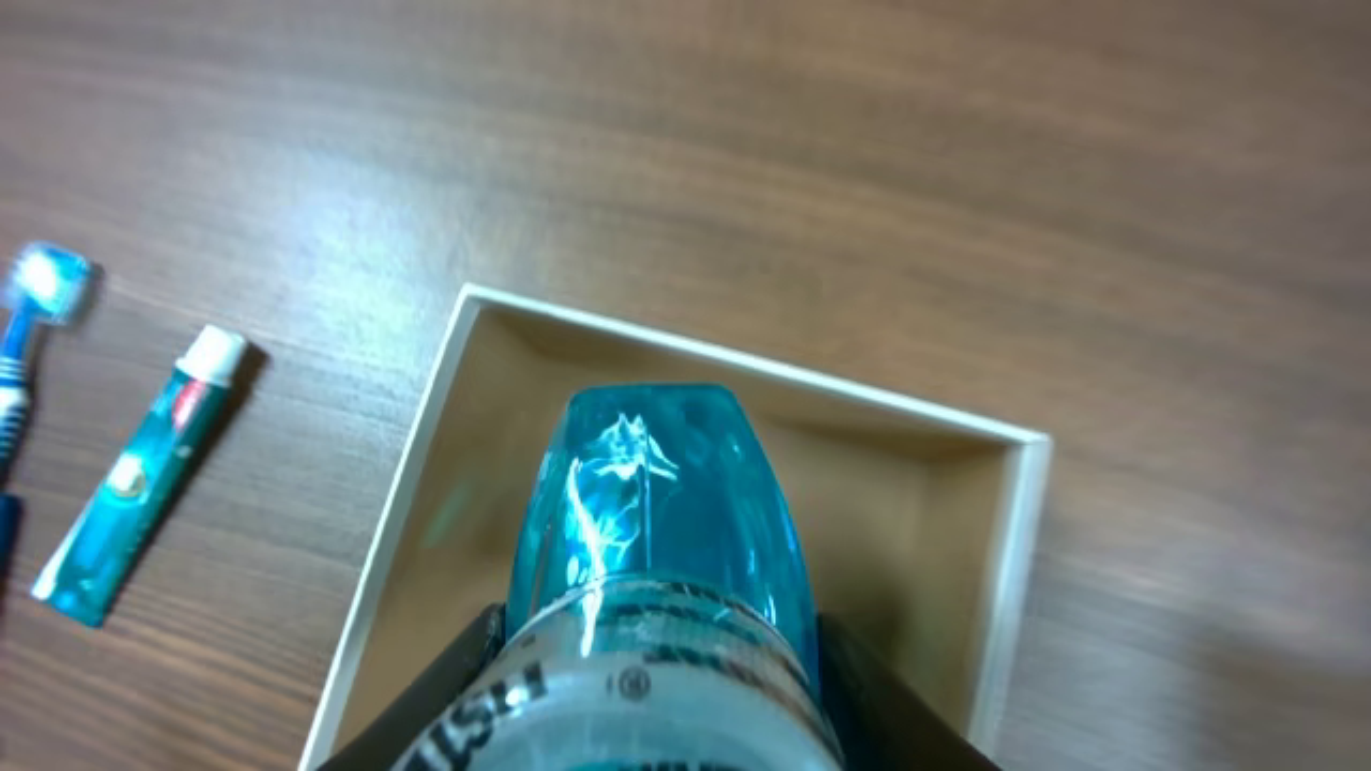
[request] What's the real length of the toothpaste tube at pixel x=82, y=575, longest dimension? Measure in cm. Tell me briefly.
[reply] I'd say 14.3 centimeters.
[request] Distance of the toothpaste tube at pixel x=82, y=575 from the lens? Measure in cm. Tell me briefly.
[reply] The camera is 30.4 centimeters from the toothpaste tube at pixel x=82, y=575.
